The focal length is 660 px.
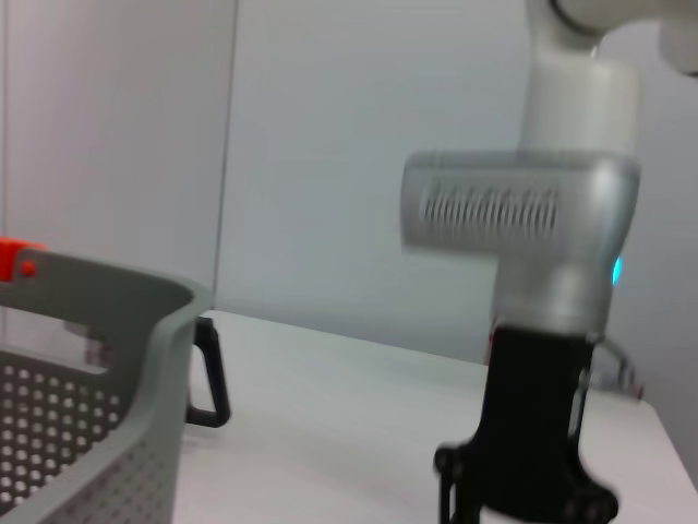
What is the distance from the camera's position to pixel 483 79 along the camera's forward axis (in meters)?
0.834

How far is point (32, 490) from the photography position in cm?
39.6

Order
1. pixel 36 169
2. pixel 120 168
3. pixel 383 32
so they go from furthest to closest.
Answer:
pixel 383 32, pixel 120 168, pixel 36 169

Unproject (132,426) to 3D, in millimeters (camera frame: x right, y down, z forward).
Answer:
(-82, 63, 262)

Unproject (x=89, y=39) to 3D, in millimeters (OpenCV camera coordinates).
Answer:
(-225, -202, 600)

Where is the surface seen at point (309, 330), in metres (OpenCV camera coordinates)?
(-0.044, 0.087, 0.895)

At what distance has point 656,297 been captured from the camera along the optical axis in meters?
0.840

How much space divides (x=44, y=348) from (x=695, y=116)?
75.0 centimetres

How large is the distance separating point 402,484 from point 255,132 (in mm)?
523

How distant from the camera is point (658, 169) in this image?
814 millimetres

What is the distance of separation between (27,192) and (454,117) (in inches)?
20.28

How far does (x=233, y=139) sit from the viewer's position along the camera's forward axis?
89.9 centimetres

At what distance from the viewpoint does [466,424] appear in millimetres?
675

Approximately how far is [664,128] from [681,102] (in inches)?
1.36

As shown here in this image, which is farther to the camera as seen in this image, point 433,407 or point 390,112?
point 390,112

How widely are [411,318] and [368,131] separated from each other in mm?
259

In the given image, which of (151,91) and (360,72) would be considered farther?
(360,72)

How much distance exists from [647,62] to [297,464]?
24.45 inches

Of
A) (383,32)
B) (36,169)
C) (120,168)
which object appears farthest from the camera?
(383,32)

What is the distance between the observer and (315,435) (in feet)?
2.002

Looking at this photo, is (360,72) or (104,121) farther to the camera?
(360,72)

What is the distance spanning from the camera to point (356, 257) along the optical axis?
2.976ft

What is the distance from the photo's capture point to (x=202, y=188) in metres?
0.863
